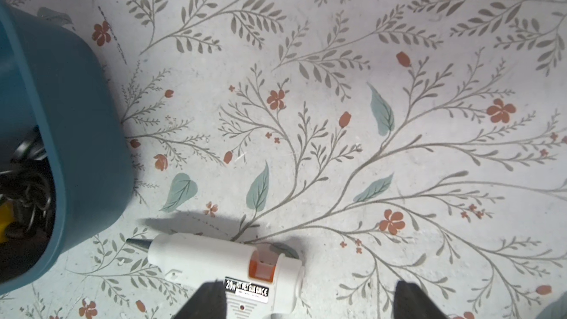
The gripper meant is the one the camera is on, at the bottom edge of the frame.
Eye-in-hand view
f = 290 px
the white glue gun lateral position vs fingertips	left: 0.076 meters
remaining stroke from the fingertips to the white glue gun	0.072 meters
